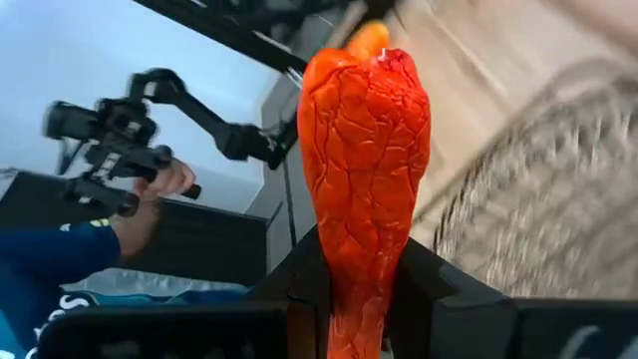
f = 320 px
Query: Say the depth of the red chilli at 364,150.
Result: Around 6.9 cm
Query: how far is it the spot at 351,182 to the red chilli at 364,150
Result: Around 0.8 cm
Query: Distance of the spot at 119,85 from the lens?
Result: Around 266.9 cm
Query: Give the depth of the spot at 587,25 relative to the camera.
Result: Around 30.7 cm
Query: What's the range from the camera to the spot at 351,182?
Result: Around 7.2 cm
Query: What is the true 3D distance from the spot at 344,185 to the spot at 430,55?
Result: Around 47.6 cm
